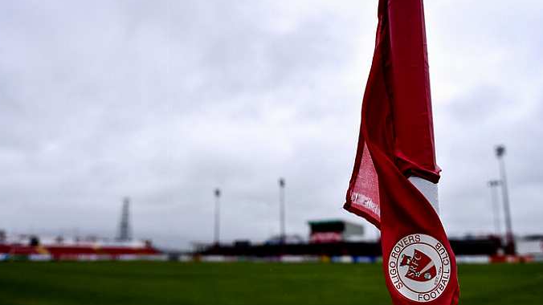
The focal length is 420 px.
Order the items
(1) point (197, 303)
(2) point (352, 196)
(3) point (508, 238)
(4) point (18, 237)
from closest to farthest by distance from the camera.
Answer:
(2) point (352, 196) → (1) point (197, 303) → (3) point (508, 238) → (4) point (18, 237)

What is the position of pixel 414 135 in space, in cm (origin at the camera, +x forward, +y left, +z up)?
(346, -120, 14)

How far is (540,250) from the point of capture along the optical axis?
53537mm

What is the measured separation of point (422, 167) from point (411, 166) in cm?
10

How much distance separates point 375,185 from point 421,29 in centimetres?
148

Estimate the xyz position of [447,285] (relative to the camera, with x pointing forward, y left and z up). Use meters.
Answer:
(3.26, -1.40, -1.06)

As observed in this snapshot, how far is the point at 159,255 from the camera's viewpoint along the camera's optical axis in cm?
7348

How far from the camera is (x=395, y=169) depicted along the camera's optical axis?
11.3 ft

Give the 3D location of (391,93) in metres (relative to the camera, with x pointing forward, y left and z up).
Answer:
(3.86, -1.12, 0.55)

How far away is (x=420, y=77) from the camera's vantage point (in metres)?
3.53

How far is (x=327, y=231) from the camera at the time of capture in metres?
76.7

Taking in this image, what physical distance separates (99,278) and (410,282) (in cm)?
2436

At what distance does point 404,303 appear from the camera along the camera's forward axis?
3318mm

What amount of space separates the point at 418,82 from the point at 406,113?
289 mm

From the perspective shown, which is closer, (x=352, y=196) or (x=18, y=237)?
(x=352, y=196)

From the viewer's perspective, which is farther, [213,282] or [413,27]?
[213,282]

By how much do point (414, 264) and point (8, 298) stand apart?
54.0 ft

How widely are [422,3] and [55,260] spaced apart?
64.3 metres

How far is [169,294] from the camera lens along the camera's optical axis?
16541mm

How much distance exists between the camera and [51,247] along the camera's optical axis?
71432 mm

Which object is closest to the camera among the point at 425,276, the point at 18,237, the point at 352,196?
the point at 425,276

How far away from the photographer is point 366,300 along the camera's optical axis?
1426 cm
